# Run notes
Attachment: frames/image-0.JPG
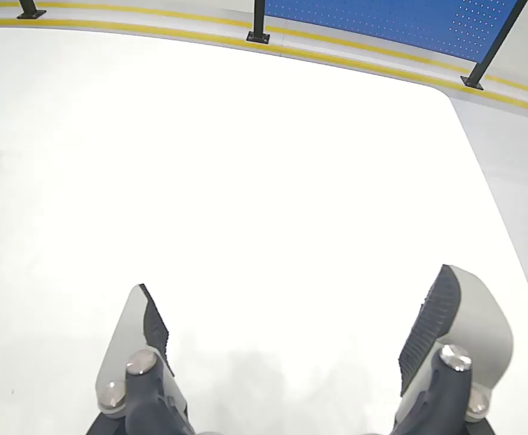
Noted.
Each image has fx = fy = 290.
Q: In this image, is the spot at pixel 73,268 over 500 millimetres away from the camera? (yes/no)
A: no
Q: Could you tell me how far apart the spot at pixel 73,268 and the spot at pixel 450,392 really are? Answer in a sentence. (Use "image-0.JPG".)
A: As the crow flies, the spot at pixel 73,268 to the spot at pixel 450,392 is 241 millimetres.
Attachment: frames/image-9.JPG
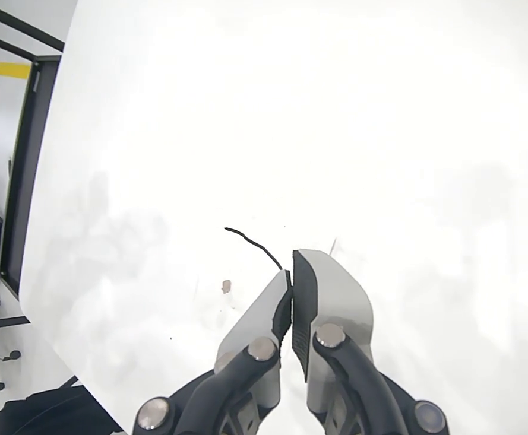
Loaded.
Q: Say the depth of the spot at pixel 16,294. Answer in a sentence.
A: Relative to the camera, the spot at pixel 16,294 sits at a depth of 959 millimetres.
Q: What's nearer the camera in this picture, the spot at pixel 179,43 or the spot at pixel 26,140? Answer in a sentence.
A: Of the spot at pixel 26,140 and the spot at pixel 179,43, the one nearer the lens is the spot at pixel 179,43.
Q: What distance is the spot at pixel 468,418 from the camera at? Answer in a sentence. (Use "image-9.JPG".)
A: The estimated depth of the spot at pixel 468,418 from the camera is 151 millimetres.
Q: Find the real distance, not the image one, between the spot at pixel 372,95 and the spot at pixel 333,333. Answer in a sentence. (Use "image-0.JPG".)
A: A straight line from the spot at pixel 372,95 to the spot at pixel 333,333 would be 325 millimetres long.
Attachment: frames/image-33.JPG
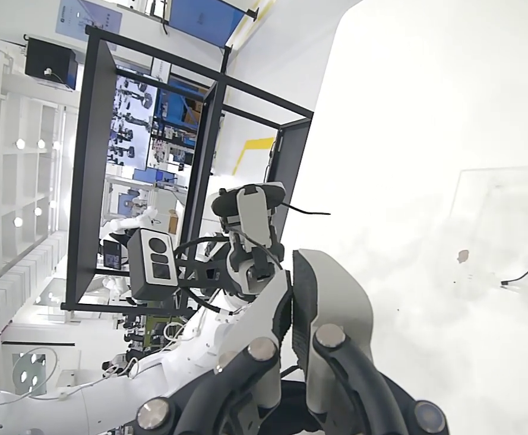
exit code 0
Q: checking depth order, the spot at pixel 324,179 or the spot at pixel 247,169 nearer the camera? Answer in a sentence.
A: Measured from the camera, the closer of the spot at pixel 324,179 and the spot at pixel 247,169 is the spot at pixel 324,179.
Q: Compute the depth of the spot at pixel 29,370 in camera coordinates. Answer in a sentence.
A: The estimated depth of the spot at pixel 29,370 from the camera is 3603 millimetres.
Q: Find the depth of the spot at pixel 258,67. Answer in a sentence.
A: From where the picture was taken, the spot at pixel 258,67 is about 3114 millimetres away.
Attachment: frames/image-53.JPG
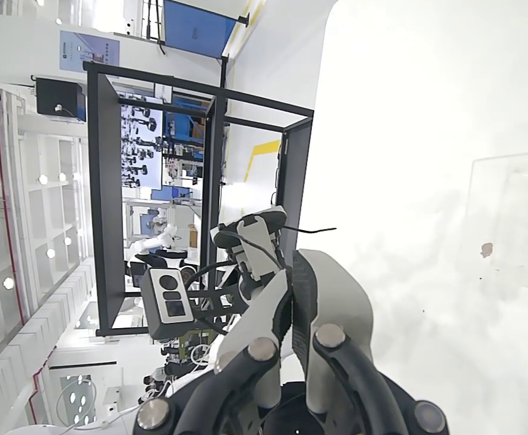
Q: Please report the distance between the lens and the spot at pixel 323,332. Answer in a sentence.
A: From the lens, the spot at pixel 323,332 is about 79 millimetres away.
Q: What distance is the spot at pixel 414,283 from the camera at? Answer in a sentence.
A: The z-distance from the camera to the spot at pixel 414,283 is 313 millimetres.
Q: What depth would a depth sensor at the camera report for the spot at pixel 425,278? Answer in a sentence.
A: The estimated depth of the spot at pixel 425,278 from the camera is 298 millimetres.
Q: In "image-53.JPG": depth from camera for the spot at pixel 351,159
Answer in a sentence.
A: The camera depth at the spot at pixel 351,159 is 458 millimetres.
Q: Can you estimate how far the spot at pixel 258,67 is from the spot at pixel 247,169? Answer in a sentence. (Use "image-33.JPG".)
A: A string stretched from the spot at pixel 247,169 to the spot at pixel 258,67 would measure 1152 millimetres.
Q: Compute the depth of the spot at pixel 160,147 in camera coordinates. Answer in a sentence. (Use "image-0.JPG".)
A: In camera coordinates, the spot at pixel 160,147 has a depth of 300 millimetres.
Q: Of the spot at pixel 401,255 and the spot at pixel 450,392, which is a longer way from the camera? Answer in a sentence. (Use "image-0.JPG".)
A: Out of the spot at pixel 401,255 and the spot at pixel 450,392, the one further from the camera is the spot at pixel 401,255.
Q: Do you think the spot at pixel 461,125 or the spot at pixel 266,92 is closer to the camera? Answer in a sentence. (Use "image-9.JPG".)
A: Out of the spot at pixel 461,125 and the spot at pixel 266,92, closest to the camera is the spot at pixel 461,125.
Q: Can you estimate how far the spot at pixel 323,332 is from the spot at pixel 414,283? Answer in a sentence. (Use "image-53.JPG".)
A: Measured in 3D, the distance from the spot at pixel 414,283 to the spot at pixel 323,332 is 286 millimetres.
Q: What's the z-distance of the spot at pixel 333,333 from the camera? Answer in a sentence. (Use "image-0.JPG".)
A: The distance between the camera and the spot at pixel 333,333 comes out to 189 millimetres.
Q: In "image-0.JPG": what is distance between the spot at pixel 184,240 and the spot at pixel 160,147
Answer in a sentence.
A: Taking depth into account, the spot at pixel 184,240 and the spot at pixel 160,147 are 114 millimetres apart.
